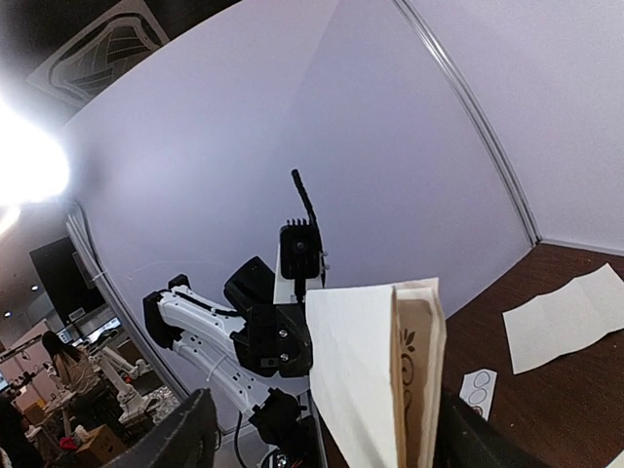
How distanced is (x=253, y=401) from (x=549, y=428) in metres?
0.47

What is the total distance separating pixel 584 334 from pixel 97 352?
5.055 ft

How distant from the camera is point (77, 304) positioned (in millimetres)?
725

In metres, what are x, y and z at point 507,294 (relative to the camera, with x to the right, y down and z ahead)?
(0.428, 0.141, 0.650)

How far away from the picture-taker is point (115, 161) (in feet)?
2.20

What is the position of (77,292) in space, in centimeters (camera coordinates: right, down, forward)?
(-66.0, 16.6, 73.8)

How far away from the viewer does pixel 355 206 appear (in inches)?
29.28

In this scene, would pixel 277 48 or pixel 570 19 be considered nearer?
pixel 570 19

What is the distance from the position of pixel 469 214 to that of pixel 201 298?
2.146 feet

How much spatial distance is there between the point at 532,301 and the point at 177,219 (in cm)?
78.3

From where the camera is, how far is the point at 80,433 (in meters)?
1.99

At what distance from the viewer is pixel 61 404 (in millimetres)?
2301

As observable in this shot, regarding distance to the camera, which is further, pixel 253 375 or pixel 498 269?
pixel 498 269

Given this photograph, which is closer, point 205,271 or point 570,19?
point 570,19

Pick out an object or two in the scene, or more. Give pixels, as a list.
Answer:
- envelope (366,370)

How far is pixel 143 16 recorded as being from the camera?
171.8cm

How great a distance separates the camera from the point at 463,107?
2.501 feet

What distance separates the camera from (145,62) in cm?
66.1
